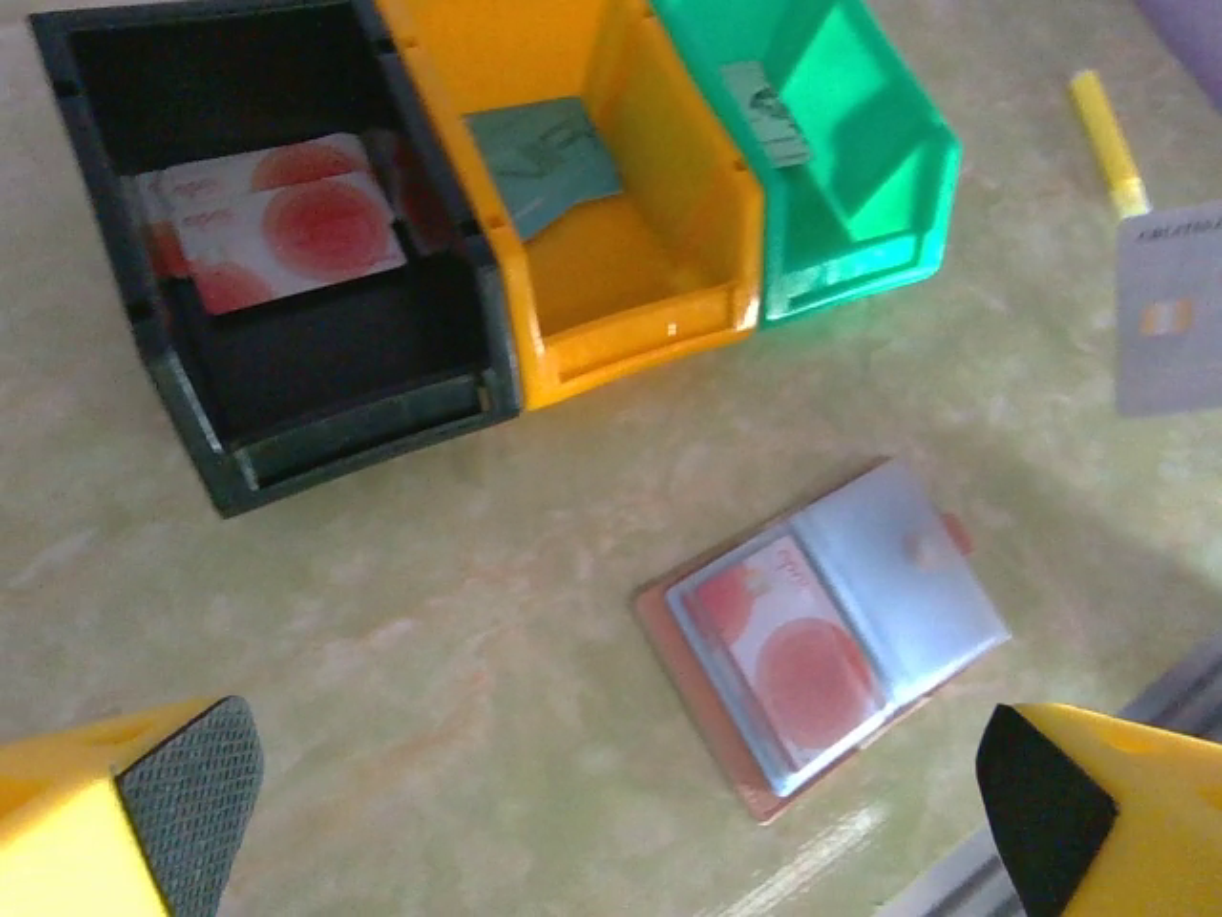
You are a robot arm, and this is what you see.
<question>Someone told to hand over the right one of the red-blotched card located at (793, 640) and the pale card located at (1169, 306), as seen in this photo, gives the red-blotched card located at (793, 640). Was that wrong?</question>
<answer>yes</answer>
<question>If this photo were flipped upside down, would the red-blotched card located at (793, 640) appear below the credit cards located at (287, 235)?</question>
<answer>no</answer>
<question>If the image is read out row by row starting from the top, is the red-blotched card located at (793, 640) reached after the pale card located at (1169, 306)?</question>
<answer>yes</answer>
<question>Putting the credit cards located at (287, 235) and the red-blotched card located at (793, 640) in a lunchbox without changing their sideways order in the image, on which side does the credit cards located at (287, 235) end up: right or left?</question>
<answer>left</answer>
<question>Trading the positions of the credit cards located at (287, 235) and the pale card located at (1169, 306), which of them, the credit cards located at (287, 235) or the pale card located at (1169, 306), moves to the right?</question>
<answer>the credit cards</answer>
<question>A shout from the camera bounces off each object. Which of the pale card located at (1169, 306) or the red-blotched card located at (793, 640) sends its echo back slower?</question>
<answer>the red-blotched card</answer>
